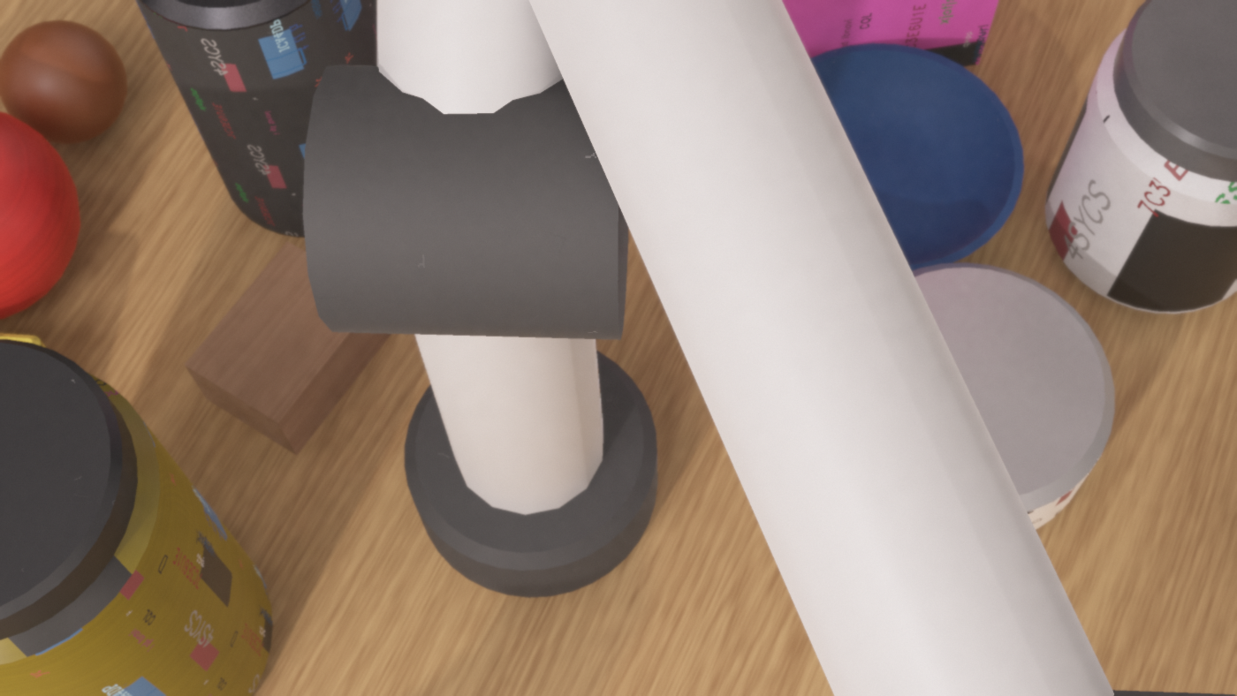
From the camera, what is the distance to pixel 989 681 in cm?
24.4

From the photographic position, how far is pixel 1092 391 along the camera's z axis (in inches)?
17.82

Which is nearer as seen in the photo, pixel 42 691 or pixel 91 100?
pixel 42 691

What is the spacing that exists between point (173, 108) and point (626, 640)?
0.257 m

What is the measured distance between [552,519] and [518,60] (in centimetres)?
17.3

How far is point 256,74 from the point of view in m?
0.436

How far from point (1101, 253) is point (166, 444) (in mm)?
308

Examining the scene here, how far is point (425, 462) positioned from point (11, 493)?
13.8 cm

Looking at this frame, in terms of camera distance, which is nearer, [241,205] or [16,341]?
[16,341]

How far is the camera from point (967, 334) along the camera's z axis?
1.517 feet

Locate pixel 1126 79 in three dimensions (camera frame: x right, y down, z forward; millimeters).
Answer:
(146, -77, 435)

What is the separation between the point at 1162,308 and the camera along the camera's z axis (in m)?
0.493

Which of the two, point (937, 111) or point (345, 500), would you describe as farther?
point (937, 111)

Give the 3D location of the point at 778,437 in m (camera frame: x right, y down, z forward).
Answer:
(0.027, 0.015, 0.259)

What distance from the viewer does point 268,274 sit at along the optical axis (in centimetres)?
48.7

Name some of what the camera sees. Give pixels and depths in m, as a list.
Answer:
- block [280, 356]: 0.474 m

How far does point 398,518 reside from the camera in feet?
1.568

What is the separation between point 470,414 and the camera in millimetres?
380
